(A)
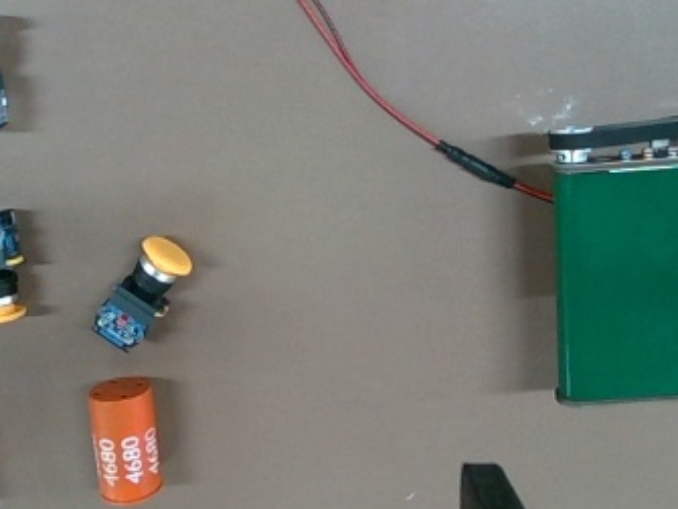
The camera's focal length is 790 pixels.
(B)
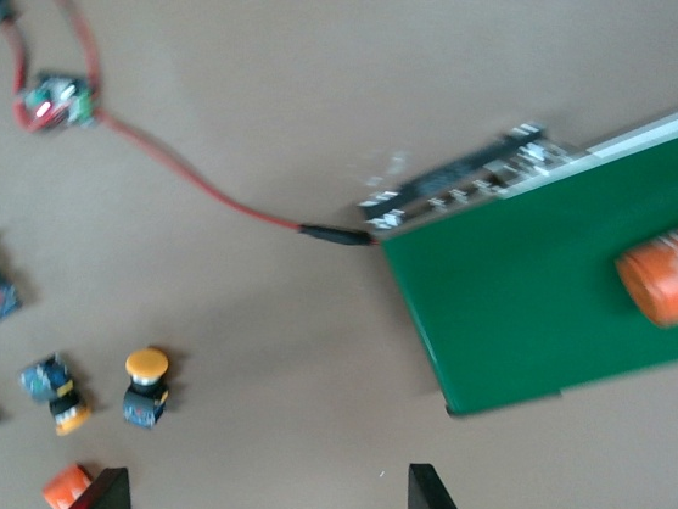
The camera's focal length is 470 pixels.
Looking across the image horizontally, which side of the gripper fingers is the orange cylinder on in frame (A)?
Left.
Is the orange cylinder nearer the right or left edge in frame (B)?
Right.
